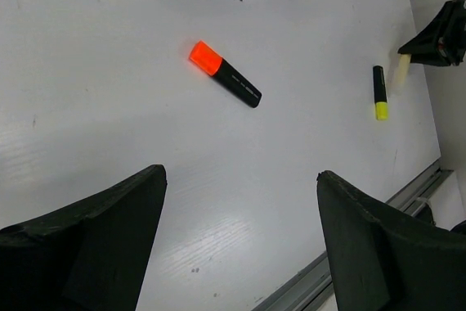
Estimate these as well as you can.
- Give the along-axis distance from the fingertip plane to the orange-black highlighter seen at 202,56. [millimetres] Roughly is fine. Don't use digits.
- two hundred fourteen millimetres
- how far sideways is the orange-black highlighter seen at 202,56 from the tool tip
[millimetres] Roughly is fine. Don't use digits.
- fifty-two millimetres left
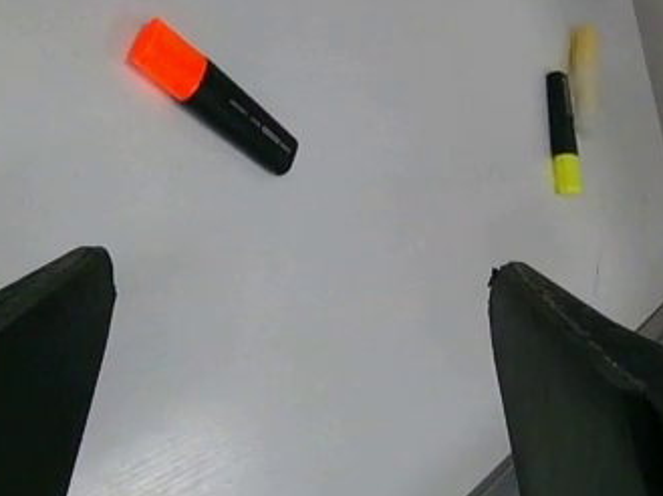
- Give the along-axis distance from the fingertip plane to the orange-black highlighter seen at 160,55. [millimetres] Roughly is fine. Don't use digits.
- one hundred ninety-six millimetres
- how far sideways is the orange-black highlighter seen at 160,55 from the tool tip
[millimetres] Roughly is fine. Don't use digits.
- seventy-four millimetres left
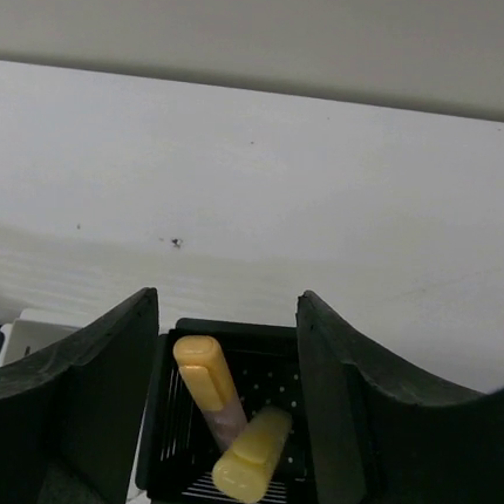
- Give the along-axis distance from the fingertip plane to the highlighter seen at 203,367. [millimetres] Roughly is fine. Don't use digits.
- fourteen millimetres
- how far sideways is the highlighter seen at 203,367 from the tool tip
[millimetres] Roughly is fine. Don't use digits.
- thirteen millimetres left
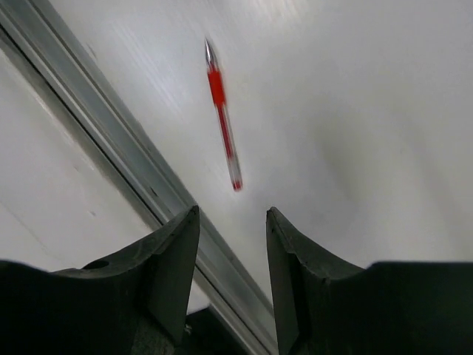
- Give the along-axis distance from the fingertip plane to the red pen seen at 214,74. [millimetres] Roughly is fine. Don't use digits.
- one hundred forty-two millimetres
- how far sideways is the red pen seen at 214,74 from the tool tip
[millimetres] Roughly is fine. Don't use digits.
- nineteen millimetres left
